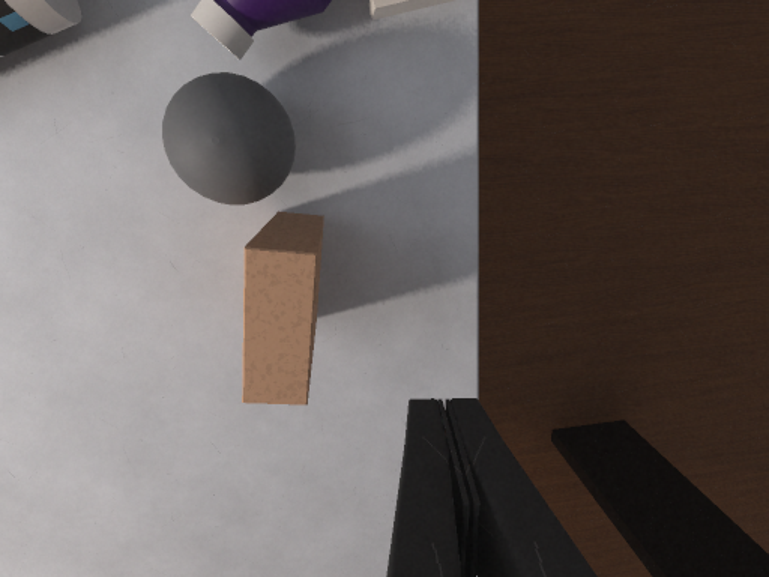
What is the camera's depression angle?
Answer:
71°
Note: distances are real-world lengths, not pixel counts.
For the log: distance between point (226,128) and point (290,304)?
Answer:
95 millimetres
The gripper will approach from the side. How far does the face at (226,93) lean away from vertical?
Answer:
49°
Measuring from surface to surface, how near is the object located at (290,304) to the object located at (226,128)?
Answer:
13 millimetres
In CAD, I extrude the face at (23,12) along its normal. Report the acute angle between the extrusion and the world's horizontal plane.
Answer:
33°
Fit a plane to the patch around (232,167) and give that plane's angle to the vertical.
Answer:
66°
